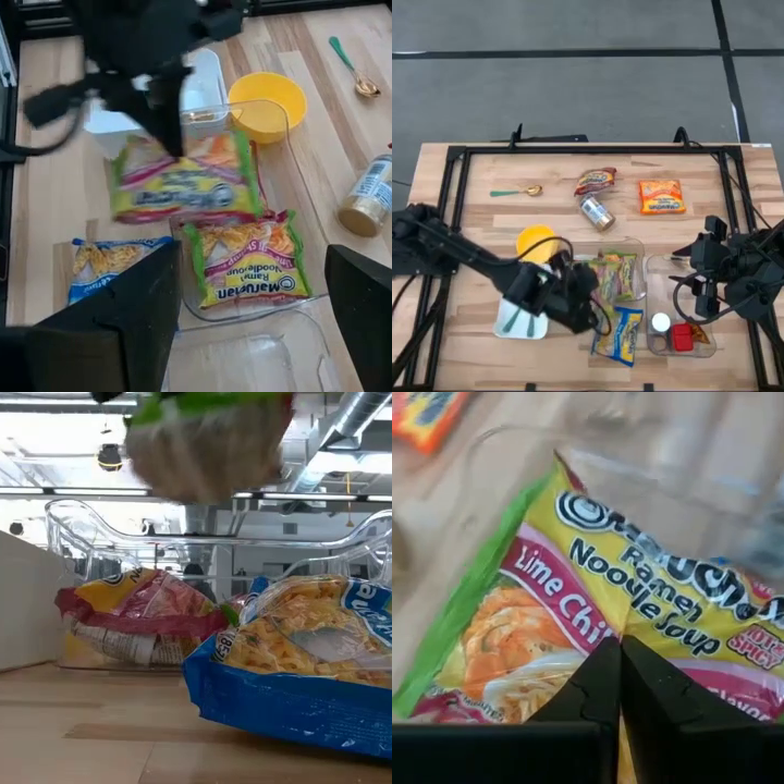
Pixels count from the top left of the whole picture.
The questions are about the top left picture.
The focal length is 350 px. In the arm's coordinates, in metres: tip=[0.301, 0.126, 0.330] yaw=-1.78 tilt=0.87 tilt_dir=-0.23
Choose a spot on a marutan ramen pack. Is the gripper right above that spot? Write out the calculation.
Marutan ramen pack: pixel (245, 259)
Spot straight below the gripper: (223, 357)
Error right in the image ≈ 0.023 m
Error up in the image ≈ 0.099 m
Image right, in the arm's axes = (cos(yaw), sin(yaw)) = (cos(-1.78), sin(-1.78)) = (-0.208, -0.978)
Image up, in the arm's axes = (-sin(yaw), cos(yaw)) = (0.978, -0.208)
Move = error right × image right + error up × image up = 0.023 × (-0.208, -0.978) + 0.099 × (0.978, -0.208) = (0.092, -0.043) m
Target = tip + move = (0.301, 0.126) + (0.092, -0.043) = (0.393, 0.083) m
Length of the move = √(0.092² + (-0.043)²) = 0.102 m
Lined up (within 0.02 m)? 0.102 ≥ 0.02, so no
